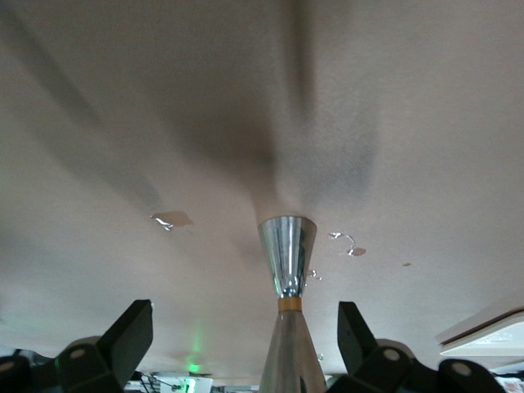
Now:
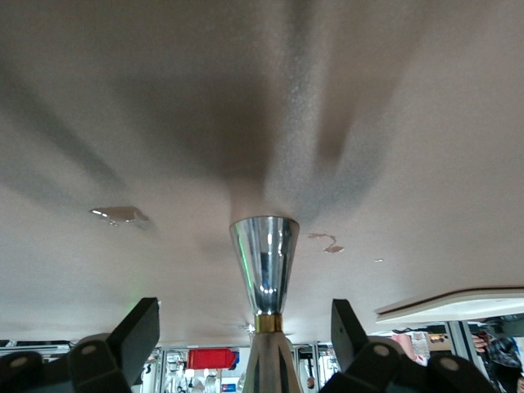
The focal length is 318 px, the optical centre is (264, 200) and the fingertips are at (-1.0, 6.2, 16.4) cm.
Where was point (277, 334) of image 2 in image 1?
[296, 314]
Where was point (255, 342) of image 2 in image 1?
[278, 322]
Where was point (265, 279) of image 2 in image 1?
[285, 266]
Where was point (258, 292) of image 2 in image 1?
[280, 280]
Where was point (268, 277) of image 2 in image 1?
[288, 264]
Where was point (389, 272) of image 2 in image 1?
[425, 280]
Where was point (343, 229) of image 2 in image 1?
[358, 228]
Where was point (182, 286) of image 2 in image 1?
[232, 298]
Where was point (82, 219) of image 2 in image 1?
[146, 226]
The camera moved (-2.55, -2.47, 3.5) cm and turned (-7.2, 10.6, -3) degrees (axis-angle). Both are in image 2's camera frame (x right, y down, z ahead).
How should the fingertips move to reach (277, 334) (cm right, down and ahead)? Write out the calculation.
Match in image 1: (296, 314)
Lens distortion: small
Corrected for the turn = (296, 314) rotated by (7.2, -10.6, 3) degrees = (232, 270)
Parallax in y = 270 - 334 = -64 px
Pixels from centre = 270 - 200 = 70 px
Depth = (focal length * move down - pixels from centre * move ahead) / parallax = (318 * (-2.47) - 70 * 3.5) / (-64) = (-785.46 - 245) / (-64) = -1030.46 / (-64) = 16.1 cm
Right of the camera = (x - centre x) * depth / focal length = (277 - 264) * 16.1 / 318 = 0.7 cm
Down from the camera = (y - centre y) * depth / focal length = (334 - 200) * 16.1 / 318 = 6.8 cm
Offset = (right, down, depth) - fingertips = (0.7, 6.8, 16.1) - (-1.0, 6.2, 16.4) = (1.7, 0.6, -0.3) cm
Between the fingers? yes
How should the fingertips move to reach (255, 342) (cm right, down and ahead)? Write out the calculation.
Match in image 1: (278, 322)
Lens distortion: small
Corrected for the turn = (278, 322) rotated by (7.2, -10.6, 3) degrees = (214, 278)
Parallax in y = 278 - 342 = -64 px
Pixels from centre = 278 - 200 = 78 px
Depth = (focal length * move down - pixels from centre * move ahead) / parallax = (318 * (-2.47) - 78 * 3.5) / (-64) = (-785.46 - 273) / (-64) = -1058.46 / (-64) = 16.5 cm
Right of the camera = (x - centre x) * depth / focal length = (255 - 264) * 16.5 / 318 = -0.5 cm
Down from the camera = (y - centre y) * depth / focal length = (342 - 200) * 16.5 / 318 = 7.4 cm
Offset = (right, down, depth) - fingertips = (-0.5, 7.4, 16.5) - (-1.0, 6.2, 16.4) = (0.5, 1.2, 0.1) cm
Between the fingers? maybe
